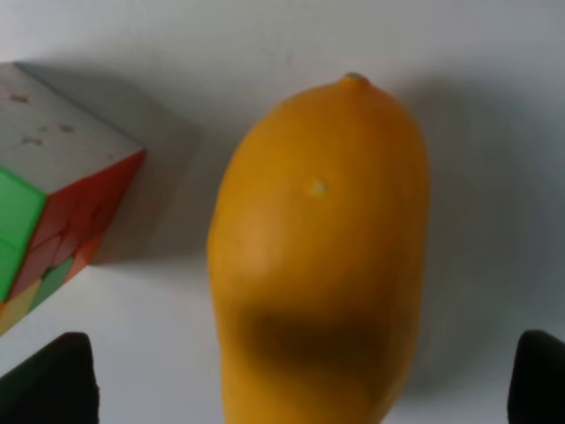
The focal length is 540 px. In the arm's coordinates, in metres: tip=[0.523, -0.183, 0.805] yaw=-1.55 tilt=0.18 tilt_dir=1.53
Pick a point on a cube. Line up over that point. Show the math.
Cube: at (69, 167)
Where the gripper would land: (302, 315)
Gap right in the image ≈ -0.067 m
Gap up in the image ≈ 0.028 m
Image right, in the arm's axes = (cos(yaw), sin(yaw)) = (cos(-1.55), sin(-1.55)) = (0.021, -1.000)
Image up, in the arm's axes = (-sin(yaw), cos(yaw)) = (1.000, 0.021)
Move = gap right · image right + gap up · image up = -0.067 · (0.021, -1.000) + 0.028 · (1.000, 0.021) = (0.027, 0.068) m
New position = tip + move = (0.523, -0.183) + (0.027, 0.068) = (0.550, -0.115) m
Length of the move = √(0.027² + 0.068²) = 0.073 m
Already lined up (within 0.02 m)? 0.073 ≥ 0.02, so no
